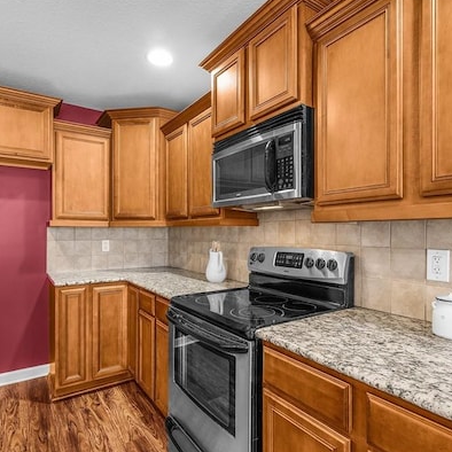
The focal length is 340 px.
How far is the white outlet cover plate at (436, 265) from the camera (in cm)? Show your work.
Edges: (438, 249), (438, 281)
Physical span ≈ 12.9 cm
Apparent span = 281 - 249 = 32 px
Distance = focal length × physical span / apparent span = 340 × 12.9 / 32 = 137.1 cm
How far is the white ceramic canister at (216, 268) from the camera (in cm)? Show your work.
Edges: (216, 250), (216, 283)
Physical span ≈ 24.1 cm
Apparent span = 283 - 250 = 33 px
Distance = focal length × physical span / apparent span = 340 × 24.1 / 33 = 248.3 cm
